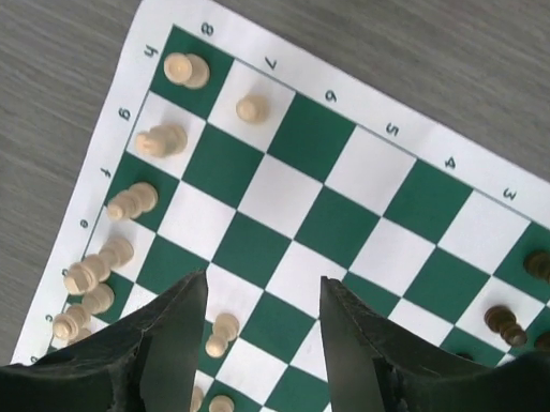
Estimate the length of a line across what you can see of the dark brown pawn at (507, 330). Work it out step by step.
True size ≈ 2.7 cm
Edge pixels: (492, 307), (517, 346)
Apparent size = sqrt((517 - 492)^2 + (346 - 307)^2) = 46 px
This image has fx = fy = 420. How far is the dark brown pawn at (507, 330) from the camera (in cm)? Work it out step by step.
Distance = focal length * true size / apparent size = 420 * 2.7 / 46 = 24.7 cm
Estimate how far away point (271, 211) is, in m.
0.243
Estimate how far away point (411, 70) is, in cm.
21.6
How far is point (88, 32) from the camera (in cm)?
22.8
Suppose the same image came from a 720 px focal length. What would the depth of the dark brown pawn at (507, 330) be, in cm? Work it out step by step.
Distance = focal length * true size / apparent size = 720 * 2.7 / 46 = 42.3 cm
